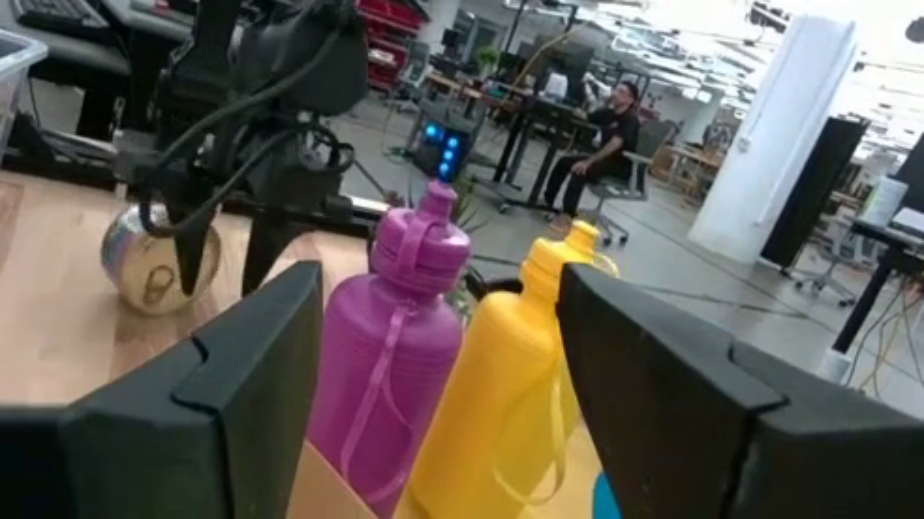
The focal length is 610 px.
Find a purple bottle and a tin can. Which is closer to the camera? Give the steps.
Purple bottle: pixel (393, 328), depth: about 28.9 cm
Tin can: pixel (139, 256), depth: about 46.8 cm
Compare the depths: 28.9 < 46.8
Closer: purple bottle
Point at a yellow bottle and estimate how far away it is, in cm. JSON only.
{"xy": [506, 422], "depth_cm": 33.8}
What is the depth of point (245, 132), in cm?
42.9
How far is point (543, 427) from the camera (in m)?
0.333
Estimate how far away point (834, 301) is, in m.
5.364
